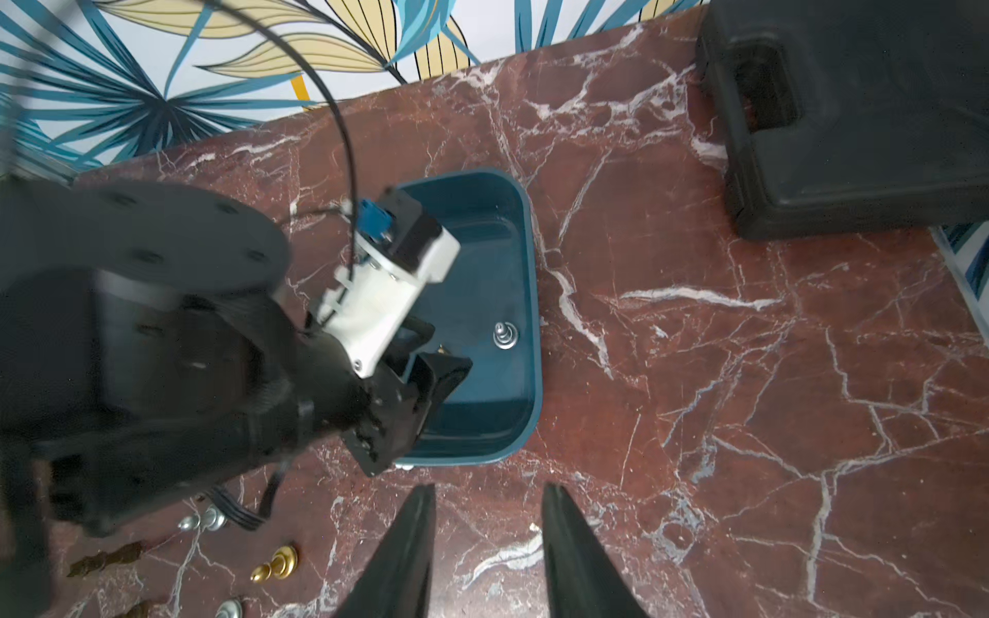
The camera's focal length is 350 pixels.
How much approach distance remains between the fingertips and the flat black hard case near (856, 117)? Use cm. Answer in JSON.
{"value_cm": 24.0}
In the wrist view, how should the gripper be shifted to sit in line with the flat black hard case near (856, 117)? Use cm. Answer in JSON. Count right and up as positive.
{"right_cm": 28.5, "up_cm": 8.9}
